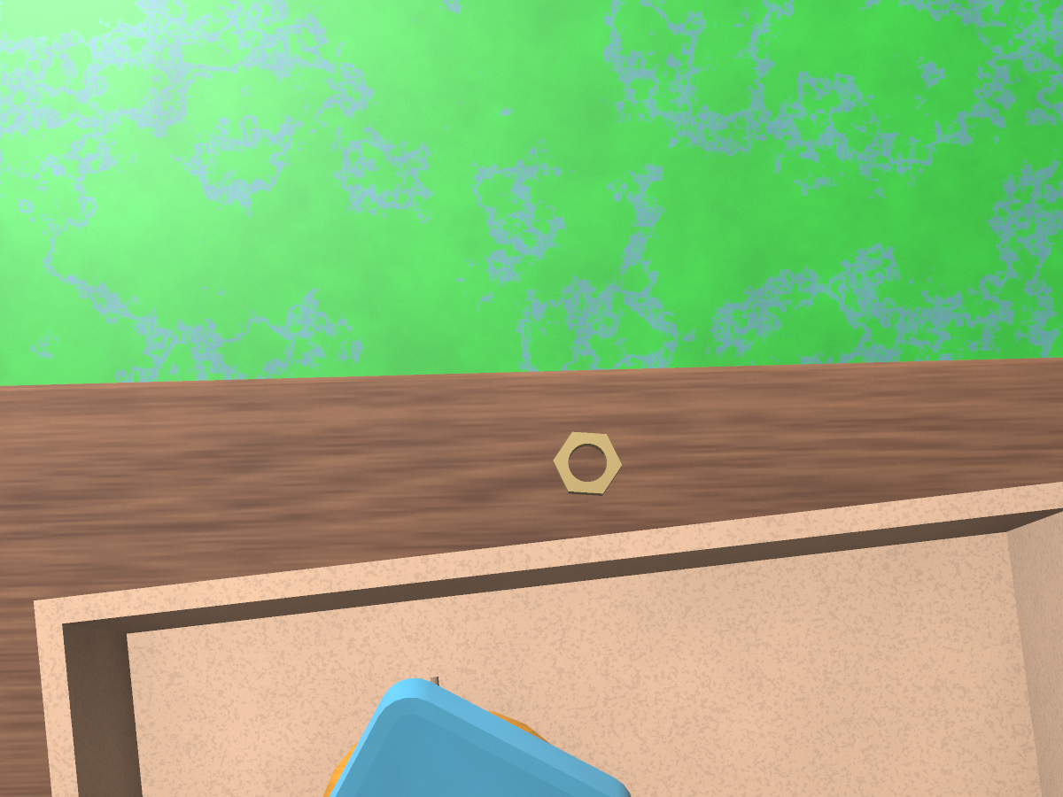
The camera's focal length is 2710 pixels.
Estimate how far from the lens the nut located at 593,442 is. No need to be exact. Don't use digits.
Thirty-four inches
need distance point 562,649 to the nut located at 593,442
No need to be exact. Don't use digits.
Three inches
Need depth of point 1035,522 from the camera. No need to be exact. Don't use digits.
Thirty-two inches
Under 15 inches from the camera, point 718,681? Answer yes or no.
No
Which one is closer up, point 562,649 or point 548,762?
Point 548,762
